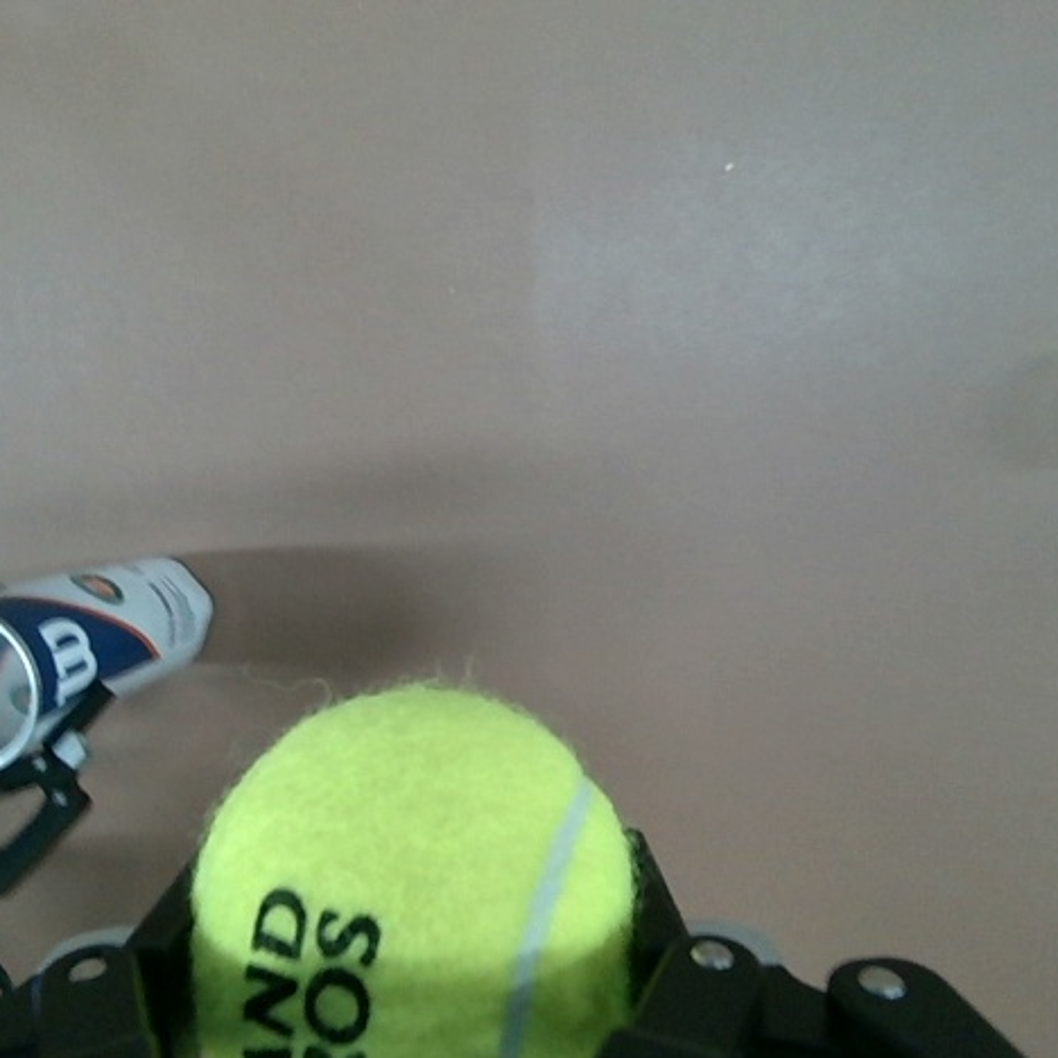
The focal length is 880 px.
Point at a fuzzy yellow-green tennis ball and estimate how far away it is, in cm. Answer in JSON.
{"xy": [414, 887], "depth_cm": 10.7}
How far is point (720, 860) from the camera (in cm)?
56.5
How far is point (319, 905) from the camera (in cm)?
10.7
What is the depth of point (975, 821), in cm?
54.3
